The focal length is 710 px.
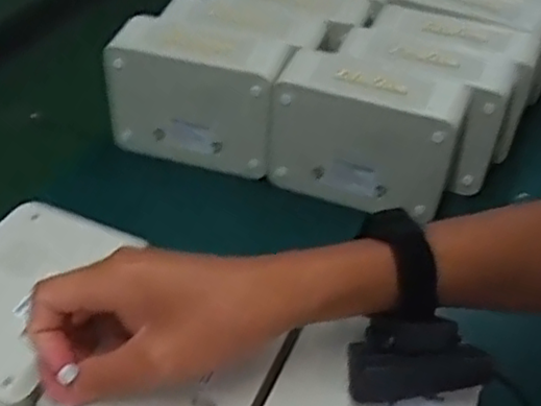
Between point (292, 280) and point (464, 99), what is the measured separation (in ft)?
0.806

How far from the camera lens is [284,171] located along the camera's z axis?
58.0cm

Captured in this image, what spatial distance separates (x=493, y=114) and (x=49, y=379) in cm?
38.0

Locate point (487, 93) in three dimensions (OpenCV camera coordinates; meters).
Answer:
(0.160, -0.080, 0.536)

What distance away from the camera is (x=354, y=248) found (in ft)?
1.219

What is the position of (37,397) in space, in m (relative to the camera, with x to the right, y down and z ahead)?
(-0.123, 0.102, 0.365)

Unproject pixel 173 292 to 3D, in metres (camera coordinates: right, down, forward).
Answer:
(-0.046, 0.043, 0.335)

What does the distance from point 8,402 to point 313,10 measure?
0.421m

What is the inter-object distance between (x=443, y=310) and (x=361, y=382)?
63 mm

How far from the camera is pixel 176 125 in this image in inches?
23.09

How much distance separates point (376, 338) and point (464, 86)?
0.802ft

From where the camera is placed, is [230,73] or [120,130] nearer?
[230,73]

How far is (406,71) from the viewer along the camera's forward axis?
54.0 centimetres

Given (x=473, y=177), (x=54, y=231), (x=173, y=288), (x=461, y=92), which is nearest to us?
(x=173, y=288)

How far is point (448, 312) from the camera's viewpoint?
38.9 cm

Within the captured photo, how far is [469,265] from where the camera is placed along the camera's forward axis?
39.4 centimetres

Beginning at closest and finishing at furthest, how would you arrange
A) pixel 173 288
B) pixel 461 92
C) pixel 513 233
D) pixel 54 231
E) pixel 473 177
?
1. pixel 173 288
2. pixel 513 233
3. pixel 54 231
4. pixel 461 92
5. pixel 473 177

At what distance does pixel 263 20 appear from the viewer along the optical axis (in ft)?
1.945

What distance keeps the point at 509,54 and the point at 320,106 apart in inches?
6.42

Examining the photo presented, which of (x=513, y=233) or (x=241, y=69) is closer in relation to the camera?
(x=513, y=233)

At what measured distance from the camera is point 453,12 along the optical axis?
62.7 centimetres

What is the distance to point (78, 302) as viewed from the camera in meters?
0.340

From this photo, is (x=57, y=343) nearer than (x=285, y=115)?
Yes
